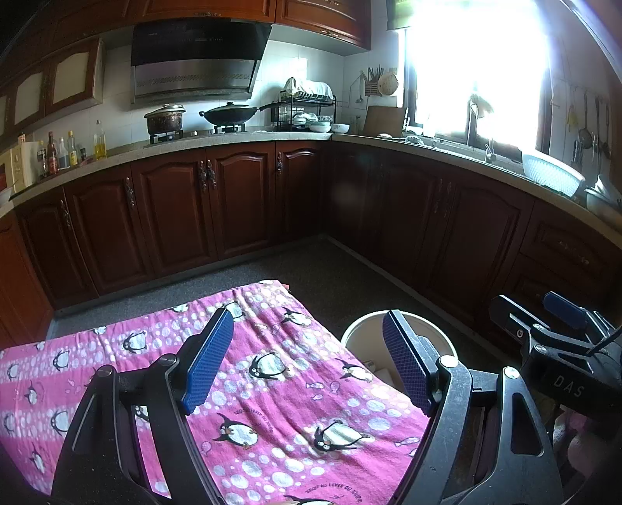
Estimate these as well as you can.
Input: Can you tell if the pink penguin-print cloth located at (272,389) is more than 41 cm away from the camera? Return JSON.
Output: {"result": false}
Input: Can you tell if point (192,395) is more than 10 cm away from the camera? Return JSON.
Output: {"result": false}
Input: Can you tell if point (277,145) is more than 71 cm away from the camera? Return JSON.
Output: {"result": true}
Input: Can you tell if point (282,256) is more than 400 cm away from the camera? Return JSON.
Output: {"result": false}
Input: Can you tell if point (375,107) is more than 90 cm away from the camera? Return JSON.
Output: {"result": true}
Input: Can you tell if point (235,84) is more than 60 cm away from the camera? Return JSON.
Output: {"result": true}
